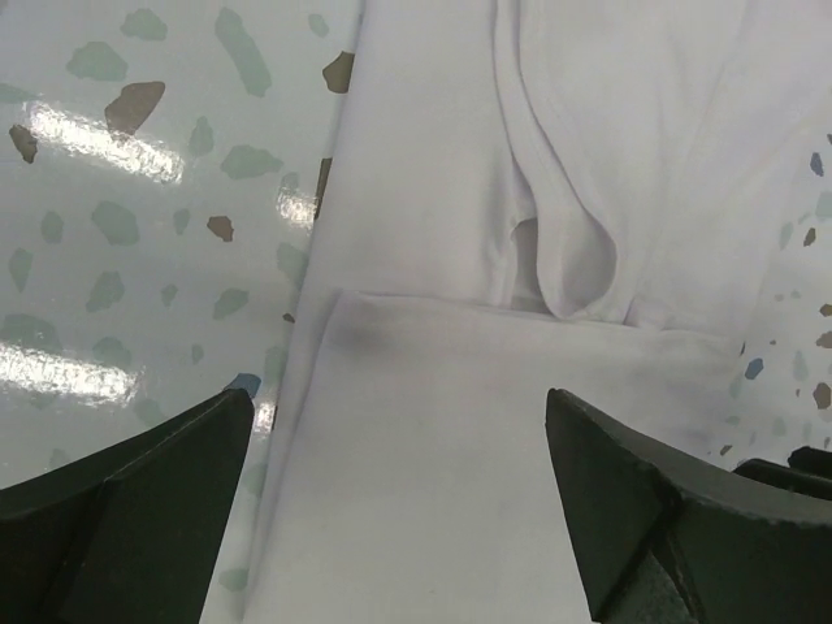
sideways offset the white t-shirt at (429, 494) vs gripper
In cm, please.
right by 1.1 cm
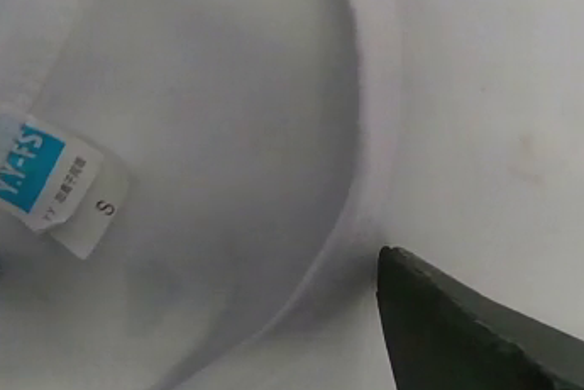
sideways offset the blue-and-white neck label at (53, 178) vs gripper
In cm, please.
left by 2.8 cm
